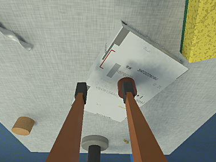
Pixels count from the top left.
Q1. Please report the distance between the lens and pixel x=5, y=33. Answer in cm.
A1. Somewhere near 16.3 cm.

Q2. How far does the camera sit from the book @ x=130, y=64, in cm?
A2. It's roughly 17.7 cm from the lens.

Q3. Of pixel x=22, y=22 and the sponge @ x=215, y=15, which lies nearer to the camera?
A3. The closer one is the sponge @ x=215, y=15.

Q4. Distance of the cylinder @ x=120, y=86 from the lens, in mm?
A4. Its depth is about 186 mm.

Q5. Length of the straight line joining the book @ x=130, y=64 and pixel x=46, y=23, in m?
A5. Around 0.127 m.

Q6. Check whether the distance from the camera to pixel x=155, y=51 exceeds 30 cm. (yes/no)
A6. No.

